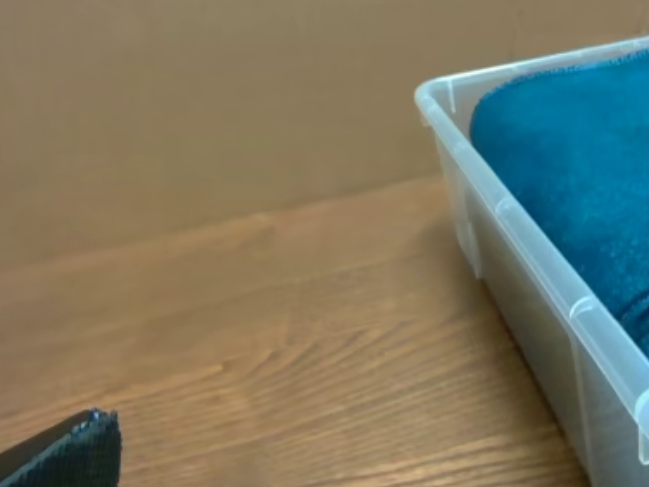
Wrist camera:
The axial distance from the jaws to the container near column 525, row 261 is 124 mm.
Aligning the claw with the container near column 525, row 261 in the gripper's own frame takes 54 mm right and 30 mm down.
